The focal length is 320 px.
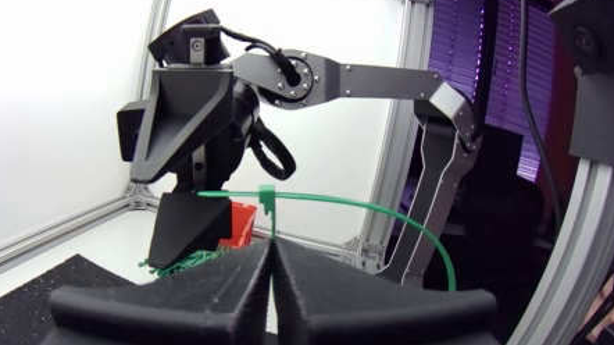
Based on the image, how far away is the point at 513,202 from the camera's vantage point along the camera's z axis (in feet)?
3.915

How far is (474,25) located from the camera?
227.3 cm

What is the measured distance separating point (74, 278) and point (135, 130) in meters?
0.463

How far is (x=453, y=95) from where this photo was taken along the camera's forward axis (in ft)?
1.323

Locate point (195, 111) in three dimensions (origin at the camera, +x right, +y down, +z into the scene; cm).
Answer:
(-6.3, -3.4, 16.7)

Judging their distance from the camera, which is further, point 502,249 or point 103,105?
point 502,249

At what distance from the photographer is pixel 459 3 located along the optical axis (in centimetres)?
225.1

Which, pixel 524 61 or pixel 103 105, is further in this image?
pixel 103 105

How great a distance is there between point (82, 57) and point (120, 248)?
0.470 meters

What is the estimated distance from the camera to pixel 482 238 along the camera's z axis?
1.195 metres

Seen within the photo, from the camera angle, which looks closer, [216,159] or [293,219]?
[216,159]

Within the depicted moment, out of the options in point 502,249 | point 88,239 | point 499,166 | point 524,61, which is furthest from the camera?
point 499,166

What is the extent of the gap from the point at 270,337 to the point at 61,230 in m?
0.537

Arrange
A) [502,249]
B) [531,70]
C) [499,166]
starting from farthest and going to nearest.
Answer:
[531,70]
[499,166]
[502,249]

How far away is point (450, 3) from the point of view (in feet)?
7.433

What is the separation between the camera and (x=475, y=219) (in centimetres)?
120.4

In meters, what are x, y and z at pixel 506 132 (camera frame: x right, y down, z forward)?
(1.286, -0.237, 1.721)

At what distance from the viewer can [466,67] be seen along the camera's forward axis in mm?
2372

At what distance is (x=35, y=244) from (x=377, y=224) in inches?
32.85

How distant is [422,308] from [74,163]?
0.837 meters

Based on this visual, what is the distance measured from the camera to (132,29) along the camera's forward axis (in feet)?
2.372

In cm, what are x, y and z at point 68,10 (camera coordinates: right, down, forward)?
(-51.5, -35.8, 47.7)

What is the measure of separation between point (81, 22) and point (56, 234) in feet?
1.645
